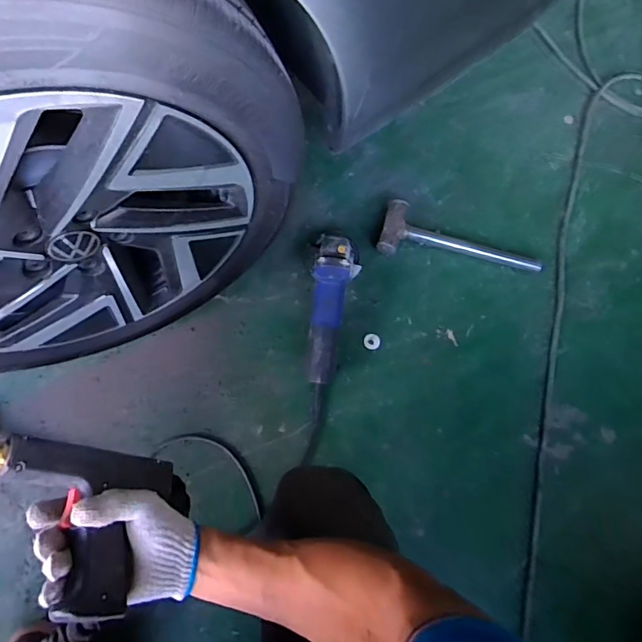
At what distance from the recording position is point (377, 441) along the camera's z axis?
2.708 ft

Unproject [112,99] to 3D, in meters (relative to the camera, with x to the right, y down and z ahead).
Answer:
(-0.179, -0.190, 0.393)

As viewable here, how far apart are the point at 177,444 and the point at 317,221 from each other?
492mm

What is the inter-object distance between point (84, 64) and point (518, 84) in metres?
0.960

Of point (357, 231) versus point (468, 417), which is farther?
point (357, 231)

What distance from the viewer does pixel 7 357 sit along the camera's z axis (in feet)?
2.221

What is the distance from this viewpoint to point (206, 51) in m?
0.395

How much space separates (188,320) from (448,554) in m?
0.603

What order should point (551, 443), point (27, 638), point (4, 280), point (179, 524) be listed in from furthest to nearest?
point (551, 443) > point (27, 638) > point (4, 280) > point (179, 524)

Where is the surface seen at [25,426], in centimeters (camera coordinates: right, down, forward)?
(-50.8, 18.1, 78.9)

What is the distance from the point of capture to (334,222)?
923mm

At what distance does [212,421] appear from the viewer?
2.641 ft

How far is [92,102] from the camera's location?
386 mm

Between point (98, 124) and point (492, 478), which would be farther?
point (492, 478)

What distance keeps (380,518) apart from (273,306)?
0.432 m

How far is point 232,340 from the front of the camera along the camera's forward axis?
2.771 feet

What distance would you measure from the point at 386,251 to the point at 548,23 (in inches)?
28.96

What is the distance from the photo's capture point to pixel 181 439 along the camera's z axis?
791mm

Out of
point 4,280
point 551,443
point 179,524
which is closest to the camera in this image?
point 179,524

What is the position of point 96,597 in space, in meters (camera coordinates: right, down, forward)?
(-0.197, 0.243, 0.405)

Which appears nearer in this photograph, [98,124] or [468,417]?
[98,124]

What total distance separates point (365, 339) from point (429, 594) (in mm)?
508

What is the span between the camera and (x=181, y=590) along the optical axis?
17.25 inches
